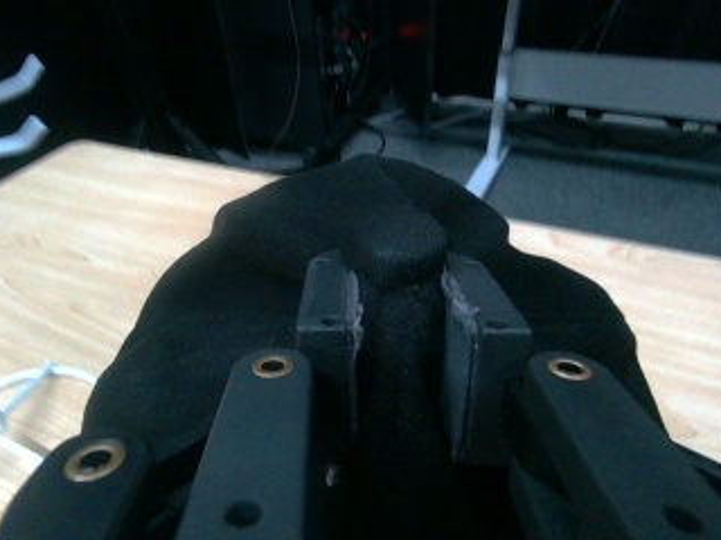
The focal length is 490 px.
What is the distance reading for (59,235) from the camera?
502mm

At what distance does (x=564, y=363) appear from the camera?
71mm

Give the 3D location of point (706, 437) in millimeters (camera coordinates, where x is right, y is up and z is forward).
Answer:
(214, -104, 309)

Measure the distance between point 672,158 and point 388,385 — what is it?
85.96 inches

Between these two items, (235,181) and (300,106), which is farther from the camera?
(300,106)

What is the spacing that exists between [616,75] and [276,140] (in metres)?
1.184

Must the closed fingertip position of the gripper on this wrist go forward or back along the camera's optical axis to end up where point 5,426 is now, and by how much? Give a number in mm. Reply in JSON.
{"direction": "forward", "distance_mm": 205}

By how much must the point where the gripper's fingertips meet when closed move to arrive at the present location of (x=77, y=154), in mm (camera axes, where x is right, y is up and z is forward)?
(-388, 164, 535)

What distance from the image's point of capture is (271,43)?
1.691 metres

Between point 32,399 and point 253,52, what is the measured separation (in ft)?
5.354

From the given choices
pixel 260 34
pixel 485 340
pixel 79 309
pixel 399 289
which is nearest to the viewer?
pixel 485 340

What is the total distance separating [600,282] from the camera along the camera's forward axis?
0.421m

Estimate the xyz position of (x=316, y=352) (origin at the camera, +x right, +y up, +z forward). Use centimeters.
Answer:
(-0.7, -1.3, 7.5)

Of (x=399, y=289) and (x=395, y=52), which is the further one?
(x=395, y=52)

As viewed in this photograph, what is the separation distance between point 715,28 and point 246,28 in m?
1.503

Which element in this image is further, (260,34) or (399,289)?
(260,34)

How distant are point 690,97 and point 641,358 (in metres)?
1.466

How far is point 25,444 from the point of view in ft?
1.024

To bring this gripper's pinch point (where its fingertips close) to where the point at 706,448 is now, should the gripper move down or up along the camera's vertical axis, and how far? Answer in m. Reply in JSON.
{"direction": "down", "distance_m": 0.103}

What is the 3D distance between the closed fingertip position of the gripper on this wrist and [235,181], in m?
0.497

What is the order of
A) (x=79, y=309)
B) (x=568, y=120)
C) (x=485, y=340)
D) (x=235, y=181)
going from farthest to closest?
1. (x=568, y=120)
2. (x=235, y=181)
3. (x=79, y=309)
4. (x=485, y=340)

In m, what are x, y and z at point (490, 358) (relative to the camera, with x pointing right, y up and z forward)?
(0.020, -0.013, 0.075)

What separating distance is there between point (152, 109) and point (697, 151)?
2003mm

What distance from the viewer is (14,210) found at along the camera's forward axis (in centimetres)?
54.2

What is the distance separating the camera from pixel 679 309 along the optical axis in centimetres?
39.3

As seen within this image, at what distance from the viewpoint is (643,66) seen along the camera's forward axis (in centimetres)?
146.3

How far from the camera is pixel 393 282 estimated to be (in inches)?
3.73
